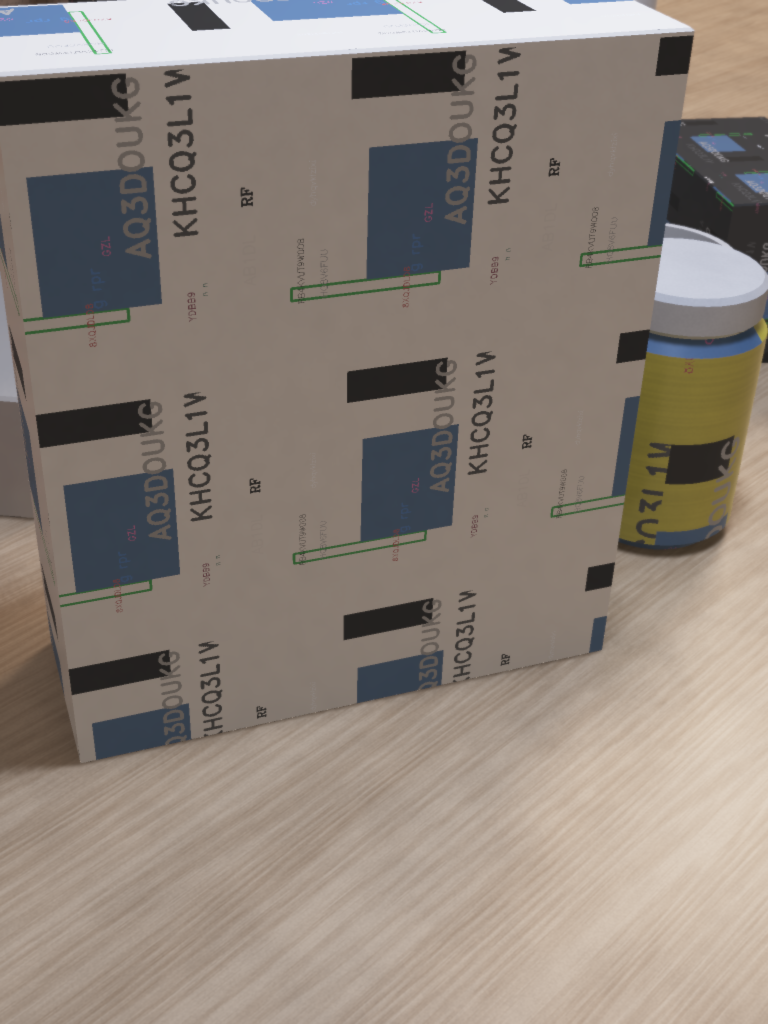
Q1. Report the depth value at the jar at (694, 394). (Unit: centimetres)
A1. 46.4

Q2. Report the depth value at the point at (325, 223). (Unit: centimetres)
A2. 33.7

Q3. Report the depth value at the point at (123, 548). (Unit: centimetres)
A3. 36.8

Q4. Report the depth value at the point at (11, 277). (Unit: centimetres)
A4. 33.8

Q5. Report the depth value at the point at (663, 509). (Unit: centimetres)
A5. 49.0

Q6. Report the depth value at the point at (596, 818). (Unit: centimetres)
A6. 39.1

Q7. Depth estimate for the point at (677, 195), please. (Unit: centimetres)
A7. 64.9

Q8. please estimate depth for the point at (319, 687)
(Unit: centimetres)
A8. 42.0

